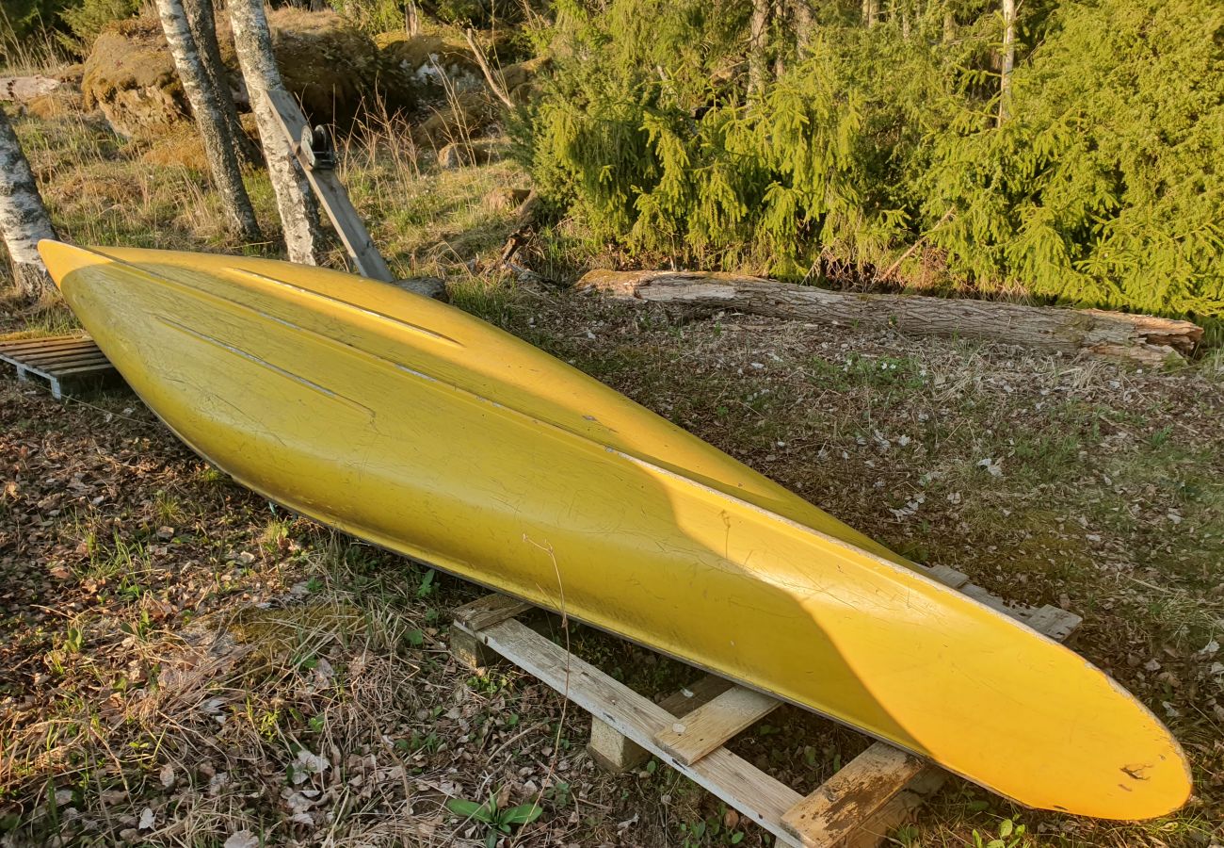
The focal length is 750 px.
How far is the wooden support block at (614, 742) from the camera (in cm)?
210.2
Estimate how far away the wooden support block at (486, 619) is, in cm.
241.4
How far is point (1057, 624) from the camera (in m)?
2.410
